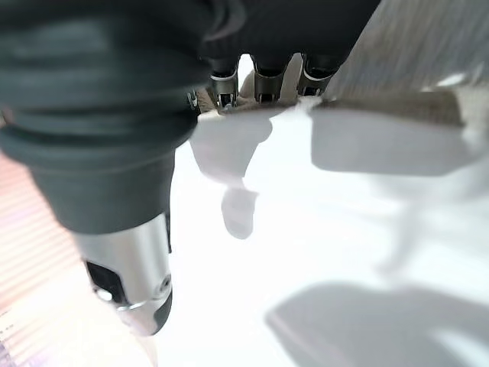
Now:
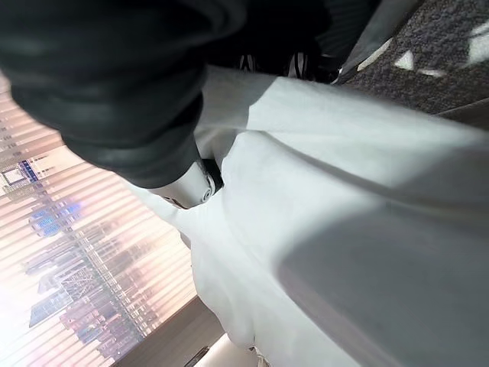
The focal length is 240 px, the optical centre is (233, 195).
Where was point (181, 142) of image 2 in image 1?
on the gripper
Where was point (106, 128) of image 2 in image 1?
on the gripper
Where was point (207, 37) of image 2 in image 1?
on the gripper
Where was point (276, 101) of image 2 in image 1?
moved
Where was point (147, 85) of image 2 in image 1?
on the gripper
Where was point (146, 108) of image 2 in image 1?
on the gripper
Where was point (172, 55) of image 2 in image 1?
on the gripper
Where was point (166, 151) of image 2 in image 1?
on the gripper
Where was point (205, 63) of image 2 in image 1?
on the gripper
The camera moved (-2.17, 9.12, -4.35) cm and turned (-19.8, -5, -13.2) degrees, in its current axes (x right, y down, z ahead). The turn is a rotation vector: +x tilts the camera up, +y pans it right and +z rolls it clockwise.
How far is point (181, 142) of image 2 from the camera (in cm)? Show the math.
Same point in image 1: it moves with the camera, so can't triangulate
Estimated depth ~ 7.9 cm
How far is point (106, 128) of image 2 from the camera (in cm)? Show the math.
Same point in image 1: it moves with the camera, so can't triangulate
Estimated depth ~ 6.3 cm
